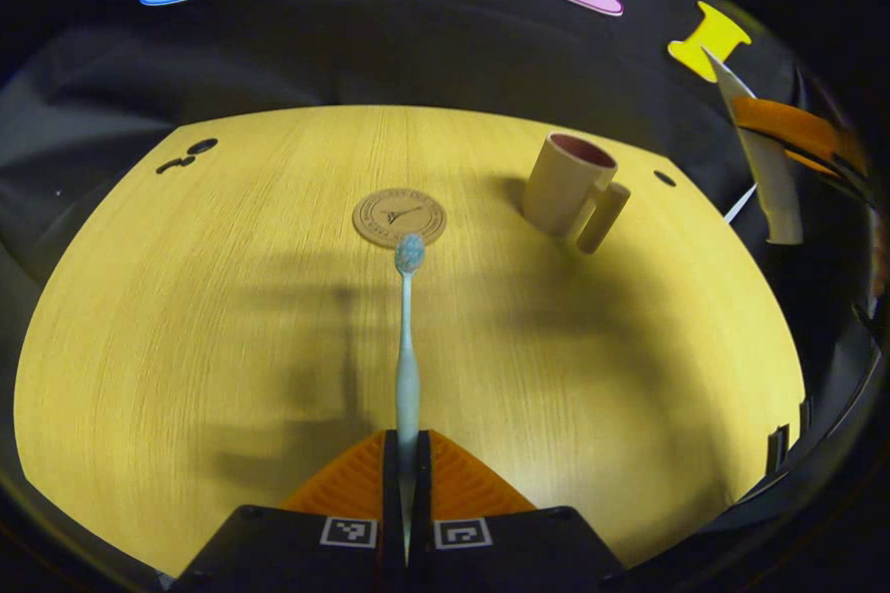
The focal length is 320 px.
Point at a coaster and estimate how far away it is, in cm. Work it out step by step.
Location: (399, 217)
Endpoints: (353, 224), (444, 210)
Apparent span = √((444 − 353)² + (224 − 210)²) = 92 px
Physical span ≈ 9.2 cm
Depth = focal length × physical span / apparent span = 320 × 9.2 / 92 = 32.0 cm
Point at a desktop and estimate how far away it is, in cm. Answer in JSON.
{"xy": [191, 327], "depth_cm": 21.8}
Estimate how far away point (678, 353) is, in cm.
23.1
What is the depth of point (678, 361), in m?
0.22
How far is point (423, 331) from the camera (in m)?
0.23
